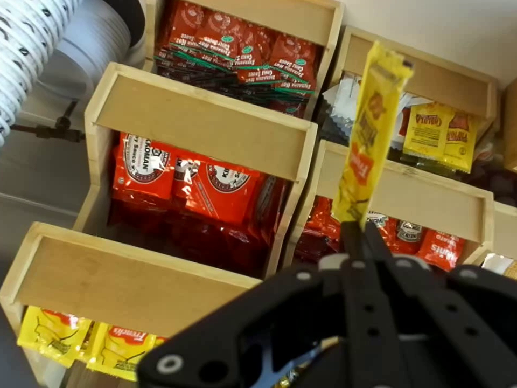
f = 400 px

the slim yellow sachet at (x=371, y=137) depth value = 14 centimeters
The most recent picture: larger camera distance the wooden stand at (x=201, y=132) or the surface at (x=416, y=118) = the surface at (x=416, y=118)
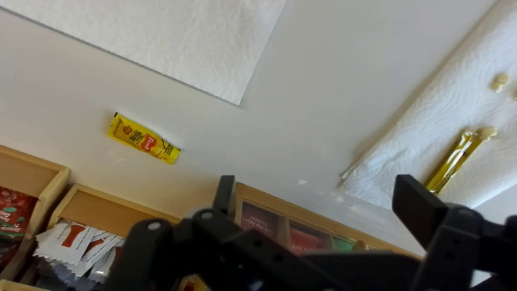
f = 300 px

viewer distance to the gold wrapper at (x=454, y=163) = 35 centimeters
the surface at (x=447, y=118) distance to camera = 31 centimeters
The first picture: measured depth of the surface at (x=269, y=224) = 33 centimeters
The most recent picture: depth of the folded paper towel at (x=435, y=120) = 32 centimeters
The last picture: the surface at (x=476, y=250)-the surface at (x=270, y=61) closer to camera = the surface at (x=476, y=250)
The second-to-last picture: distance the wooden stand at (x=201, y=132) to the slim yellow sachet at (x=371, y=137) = 18 centimeters
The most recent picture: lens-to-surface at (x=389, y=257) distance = 9 centimeters
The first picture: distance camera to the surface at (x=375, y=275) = 12 centimeters
